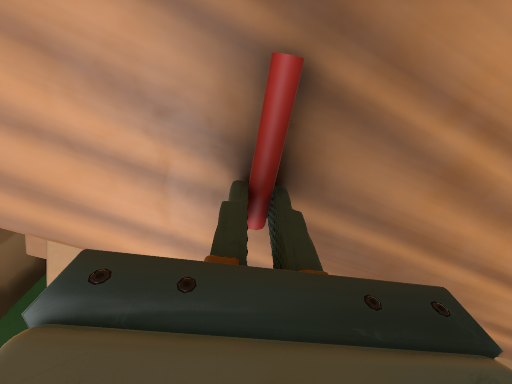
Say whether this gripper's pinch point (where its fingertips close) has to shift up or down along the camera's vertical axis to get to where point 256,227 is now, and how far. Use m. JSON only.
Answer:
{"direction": "down", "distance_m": 0.021}

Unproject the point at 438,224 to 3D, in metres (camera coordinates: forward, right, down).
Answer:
(0.181, 0.149, 0.027)

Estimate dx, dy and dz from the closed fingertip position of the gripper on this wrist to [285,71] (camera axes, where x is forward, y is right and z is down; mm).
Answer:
(-50, 13, -59)

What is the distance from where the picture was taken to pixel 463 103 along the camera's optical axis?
136 millimetres

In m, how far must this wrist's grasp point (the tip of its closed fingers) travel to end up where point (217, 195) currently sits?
0.03

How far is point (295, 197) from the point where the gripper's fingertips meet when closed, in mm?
30

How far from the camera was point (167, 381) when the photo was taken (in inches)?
1.50

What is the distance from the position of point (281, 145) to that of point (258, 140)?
13 millimetres

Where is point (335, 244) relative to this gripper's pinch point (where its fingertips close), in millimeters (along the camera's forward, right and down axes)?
(35, 66, 42)

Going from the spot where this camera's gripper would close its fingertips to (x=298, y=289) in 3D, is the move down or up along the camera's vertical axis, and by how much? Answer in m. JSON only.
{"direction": "down", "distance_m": 0.024}

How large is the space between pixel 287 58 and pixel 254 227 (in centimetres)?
9.6

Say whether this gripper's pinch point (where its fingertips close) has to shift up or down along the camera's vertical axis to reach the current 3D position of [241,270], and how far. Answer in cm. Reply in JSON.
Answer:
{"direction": "down", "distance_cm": 2.0}

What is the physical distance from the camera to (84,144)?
0.14m

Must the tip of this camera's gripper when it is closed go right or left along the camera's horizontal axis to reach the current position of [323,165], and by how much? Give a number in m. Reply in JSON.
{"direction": "right", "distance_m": 0.045}

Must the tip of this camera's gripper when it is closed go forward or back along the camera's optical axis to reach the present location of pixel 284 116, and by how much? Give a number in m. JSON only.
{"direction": "back", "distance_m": 0.039}

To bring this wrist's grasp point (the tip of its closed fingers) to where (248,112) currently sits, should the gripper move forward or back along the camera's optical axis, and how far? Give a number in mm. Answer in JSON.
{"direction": "back", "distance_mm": 18}

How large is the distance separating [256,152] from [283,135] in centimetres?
1.8

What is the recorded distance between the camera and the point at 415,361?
49mm

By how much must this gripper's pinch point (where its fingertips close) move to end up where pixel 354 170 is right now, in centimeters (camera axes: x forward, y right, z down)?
(0.3, 6.8, -1.8)

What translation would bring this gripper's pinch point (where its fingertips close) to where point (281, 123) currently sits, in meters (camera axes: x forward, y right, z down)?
(-0.038, 0.012, -0.038)
